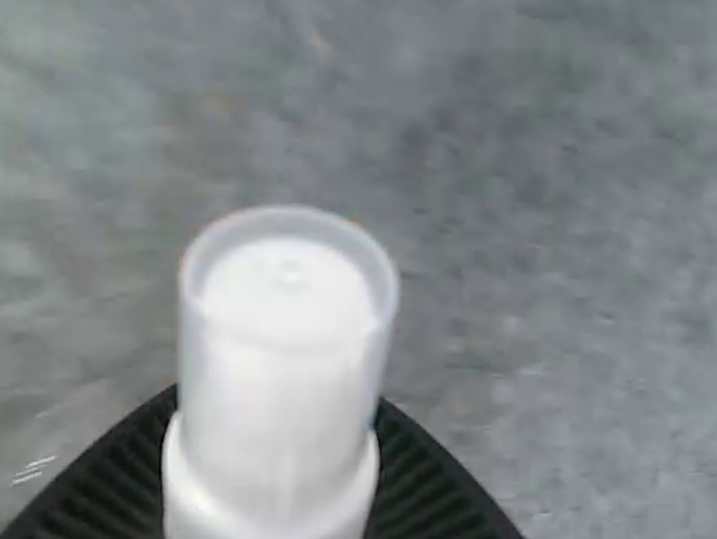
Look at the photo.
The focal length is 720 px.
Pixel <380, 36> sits 8.5 in from the camera.
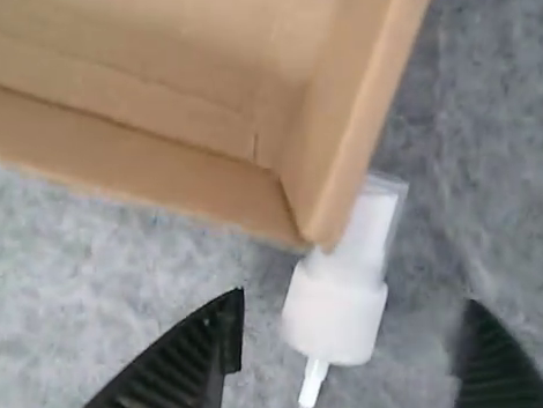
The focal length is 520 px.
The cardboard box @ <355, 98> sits 3.0 in from the camera.
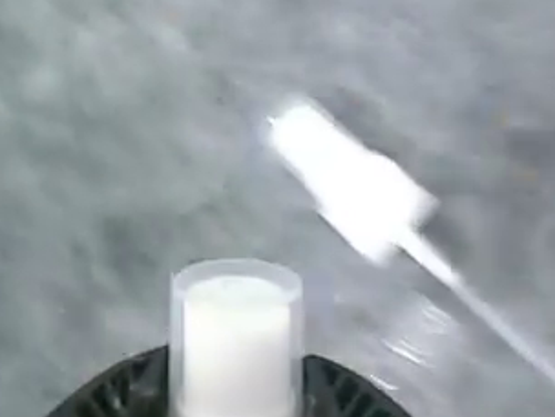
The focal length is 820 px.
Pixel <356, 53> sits 9.0 in from the camera.
